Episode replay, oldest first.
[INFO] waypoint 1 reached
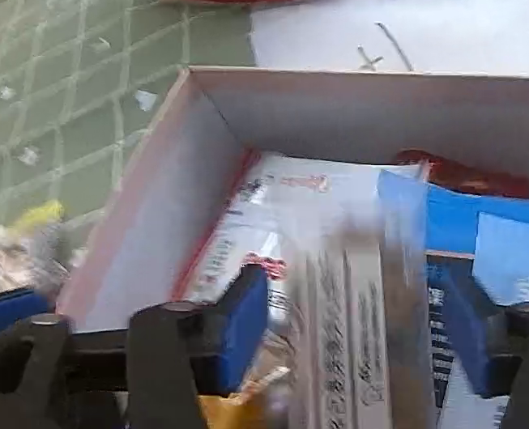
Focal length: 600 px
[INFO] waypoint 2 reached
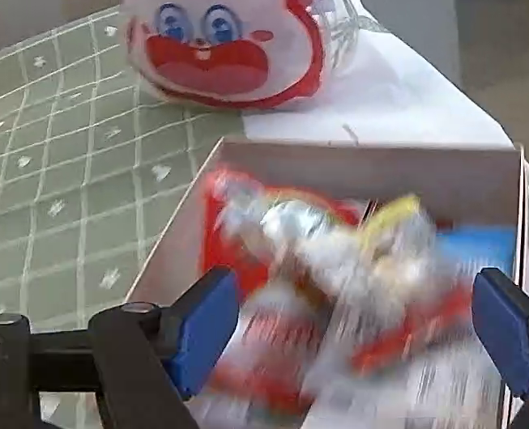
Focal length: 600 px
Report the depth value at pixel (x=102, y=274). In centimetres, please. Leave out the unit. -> 43.0
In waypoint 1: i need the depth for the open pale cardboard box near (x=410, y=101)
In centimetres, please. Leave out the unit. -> 22.3
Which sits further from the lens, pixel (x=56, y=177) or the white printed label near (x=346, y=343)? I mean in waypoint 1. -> pixel (x=56, y=177)
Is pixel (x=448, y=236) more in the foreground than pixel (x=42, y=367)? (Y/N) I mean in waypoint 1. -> N
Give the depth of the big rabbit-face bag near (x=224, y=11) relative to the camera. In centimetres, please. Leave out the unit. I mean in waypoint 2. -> 46.5
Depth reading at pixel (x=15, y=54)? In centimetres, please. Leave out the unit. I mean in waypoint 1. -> 50.0
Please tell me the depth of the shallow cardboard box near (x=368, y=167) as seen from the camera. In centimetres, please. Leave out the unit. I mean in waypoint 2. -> 36.9
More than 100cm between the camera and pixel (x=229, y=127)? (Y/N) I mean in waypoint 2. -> N
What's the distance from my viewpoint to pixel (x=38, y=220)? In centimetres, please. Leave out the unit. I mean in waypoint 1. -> 35.9
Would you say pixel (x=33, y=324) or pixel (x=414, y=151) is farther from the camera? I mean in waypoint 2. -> pixel (x=33, y=324)
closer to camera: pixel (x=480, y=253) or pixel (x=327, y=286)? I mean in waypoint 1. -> pixel (x=327, y=286)
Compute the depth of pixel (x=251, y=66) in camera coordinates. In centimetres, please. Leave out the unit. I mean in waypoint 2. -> 48.9
